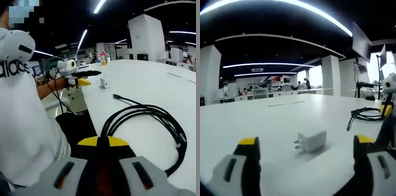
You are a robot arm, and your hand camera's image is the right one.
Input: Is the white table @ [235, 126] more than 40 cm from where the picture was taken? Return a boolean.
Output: False
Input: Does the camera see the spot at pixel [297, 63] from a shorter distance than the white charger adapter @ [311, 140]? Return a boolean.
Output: False
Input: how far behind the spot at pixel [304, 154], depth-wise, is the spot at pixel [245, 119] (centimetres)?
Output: 18.7
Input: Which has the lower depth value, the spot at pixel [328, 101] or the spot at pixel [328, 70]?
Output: spot at pixel [328, 101]
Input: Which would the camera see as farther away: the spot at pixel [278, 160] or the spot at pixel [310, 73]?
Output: spot at pixel [310, 73]
